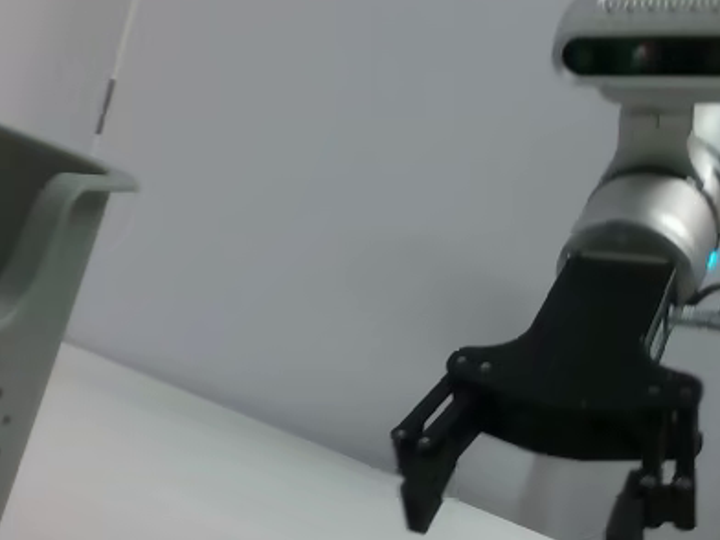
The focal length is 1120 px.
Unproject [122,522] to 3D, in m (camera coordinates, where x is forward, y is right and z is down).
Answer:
(0.566, -0.122, 0.130)

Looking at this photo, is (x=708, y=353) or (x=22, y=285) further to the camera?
(x=708, y=353)

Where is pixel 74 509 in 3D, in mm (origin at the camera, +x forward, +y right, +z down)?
(562, -145, 122)

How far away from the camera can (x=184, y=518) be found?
598mm

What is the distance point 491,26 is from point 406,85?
7.1 centimetres

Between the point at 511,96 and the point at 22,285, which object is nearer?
the point at 22,285

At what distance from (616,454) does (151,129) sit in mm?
543

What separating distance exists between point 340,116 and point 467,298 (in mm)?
163

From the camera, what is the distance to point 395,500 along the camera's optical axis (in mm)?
746

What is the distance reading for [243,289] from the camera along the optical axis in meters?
0.846

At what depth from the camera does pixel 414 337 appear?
2.717 feet

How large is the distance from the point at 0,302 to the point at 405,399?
578 mm

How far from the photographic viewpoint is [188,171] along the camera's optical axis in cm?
84.7

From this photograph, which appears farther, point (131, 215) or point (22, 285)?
point (131, 215)

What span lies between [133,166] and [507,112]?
28.3 cm

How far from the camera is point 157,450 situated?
2.260 feet

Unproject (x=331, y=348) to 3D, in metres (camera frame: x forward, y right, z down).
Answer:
(0.838, -0.021, 0.059)

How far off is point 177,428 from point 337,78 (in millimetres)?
281

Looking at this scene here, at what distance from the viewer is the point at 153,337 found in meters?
0.859

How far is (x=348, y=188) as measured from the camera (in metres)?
0.830

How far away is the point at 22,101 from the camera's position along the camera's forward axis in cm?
75.7
